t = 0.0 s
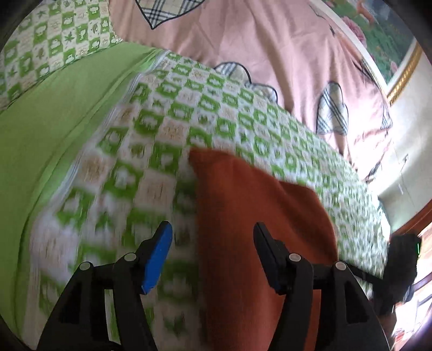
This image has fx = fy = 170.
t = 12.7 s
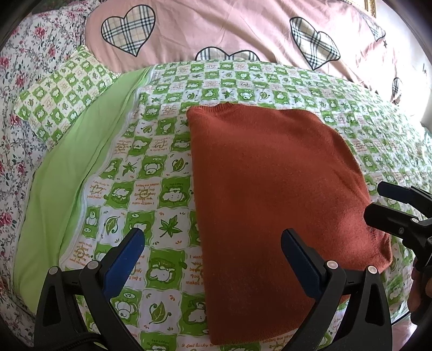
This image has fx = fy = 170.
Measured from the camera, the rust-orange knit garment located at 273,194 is 15.3 centimetres away.
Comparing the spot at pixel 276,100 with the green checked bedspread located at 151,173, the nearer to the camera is the green checked bedspread located at 151,173.
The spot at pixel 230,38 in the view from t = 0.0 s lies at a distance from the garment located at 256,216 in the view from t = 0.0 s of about 38.9 centimetres.
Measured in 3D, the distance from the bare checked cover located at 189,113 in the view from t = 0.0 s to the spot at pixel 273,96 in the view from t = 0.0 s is 28.6 centimetres.
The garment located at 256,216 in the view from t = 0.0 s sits 17.2 centimetres from the camera.
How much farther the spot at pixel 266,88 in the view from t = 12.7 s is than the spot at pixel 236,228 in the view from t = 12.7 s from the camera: 20.0 centimetres.
